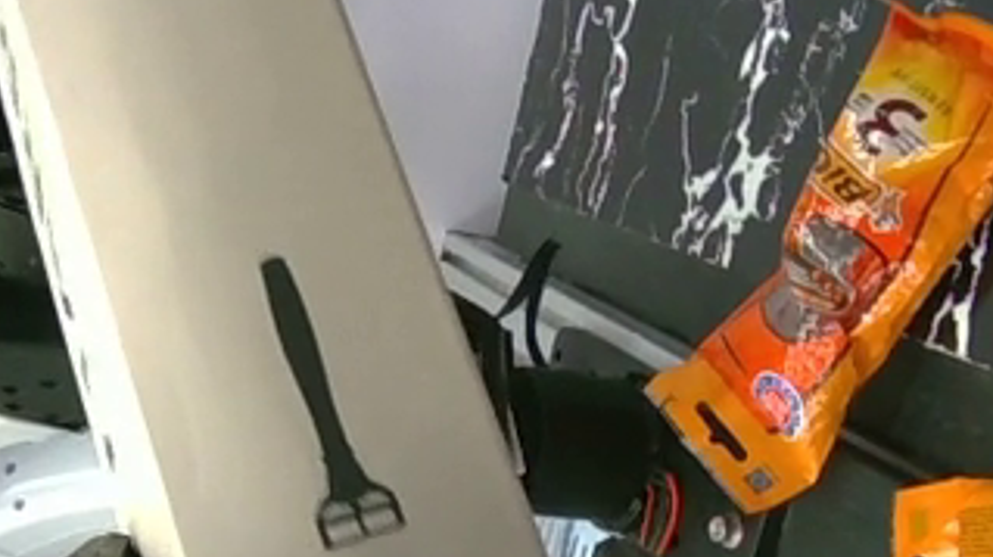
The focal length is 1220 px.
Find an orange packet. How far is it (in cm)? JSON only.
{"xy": [950, 94], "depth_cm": 34.9}
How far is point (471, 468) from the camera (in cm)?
11.3
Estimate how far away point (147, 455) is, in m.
0.111
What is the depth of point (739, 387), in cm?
43.4
